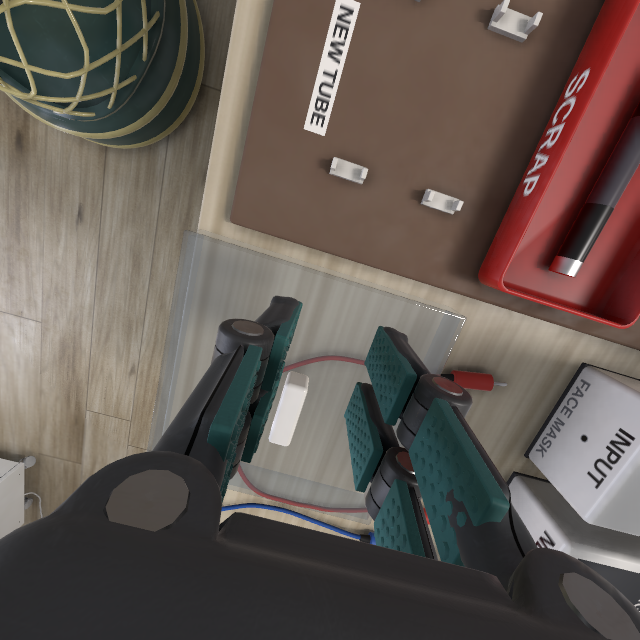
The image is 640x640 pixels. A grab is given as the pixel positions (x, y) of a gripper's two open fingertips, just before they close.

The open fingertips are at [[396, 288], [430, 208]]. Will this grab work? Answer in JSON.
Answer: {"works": false, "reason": "finger_hits_object"}

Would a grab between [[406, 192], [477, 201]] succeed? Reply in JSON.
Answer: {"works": true}

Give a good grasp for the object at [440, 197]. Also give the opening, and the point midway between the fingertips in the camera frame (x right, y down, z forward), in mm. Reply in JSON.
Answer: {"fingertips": [[402, 196], [475, 215]], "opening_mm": 53, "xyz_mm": [80, -77, 203]}

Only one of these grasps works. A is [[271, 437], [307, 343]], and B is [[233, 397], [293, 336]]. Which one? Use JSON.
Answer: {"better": "A", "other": "slips"}

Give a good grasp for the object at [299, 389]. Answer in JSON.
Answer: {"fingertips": [[267, 387], [314, 400]]}

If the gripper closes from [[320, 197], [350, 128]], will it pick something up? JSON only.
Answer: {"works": true}

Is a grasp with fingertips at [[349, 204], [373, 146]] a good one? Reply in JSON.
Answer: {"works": true}

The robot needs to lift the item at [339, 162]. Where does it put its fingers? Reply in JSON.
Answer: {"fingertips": [[312, 161], [383, 180]]}

